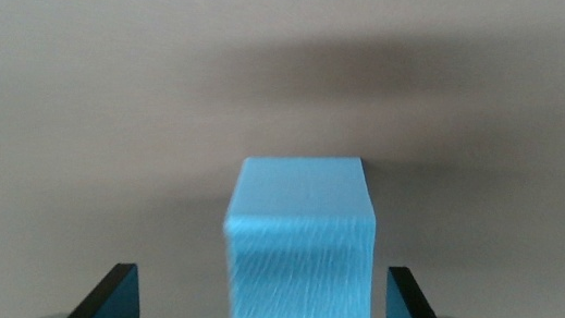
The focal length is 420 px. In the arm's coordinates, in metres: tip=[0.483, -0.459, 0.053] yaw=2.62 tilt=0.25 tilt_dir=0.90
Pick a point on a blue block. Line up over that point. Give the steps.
Blue block: pixel (301, 213)
Where the gripper would land: (265, 262)
Gap right in the picture ≈ 0.015 m
Gap up in the picture ≈ 0.019 m
Picture right, in the arm's axes = (cos(yaw), sin(yaw)) = (cos(2.62), sin(2.62)) = (-0.867, 0.498)
Picture up, in the arm's axes = (-sin(yaw), cos(yaw)) = (-0.498, -0.867)
Move = gap right × picture right + gap up × picture up = 0.015 × (-0.867, 0.498) + 0.019 × (-0.498, -0.867) = (-0.022, -0.009) m
New position = tip + move = (0.483, -0.459) + (-0.022, -0.009) = (0.461, -0.468) m
Distance to move = √((-0.022)² + (-0.009)²) = 0.024 m
Lined up before the move (within 0.02 m)? 0.024 ≥ 0.02, so no
